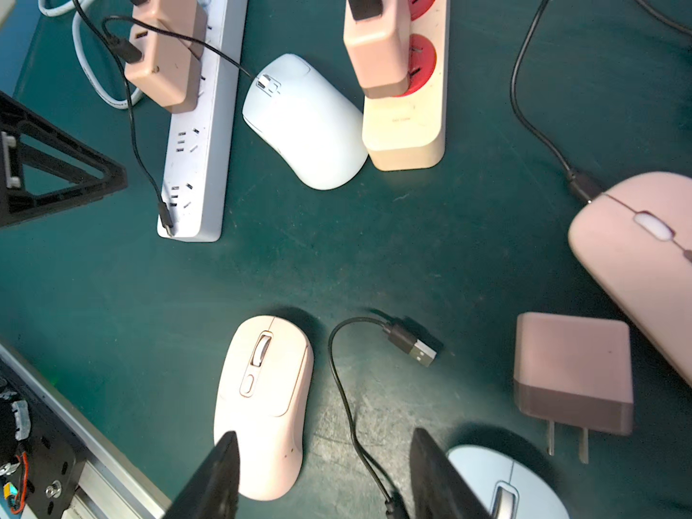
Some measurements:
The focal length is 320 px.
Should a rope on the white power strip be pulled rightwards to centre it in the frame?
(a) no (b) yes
b
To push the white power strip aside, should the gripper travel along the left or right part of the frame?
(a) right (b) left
b
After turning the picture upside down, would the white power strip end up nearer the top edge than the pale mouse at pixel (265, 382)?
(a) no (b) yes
a
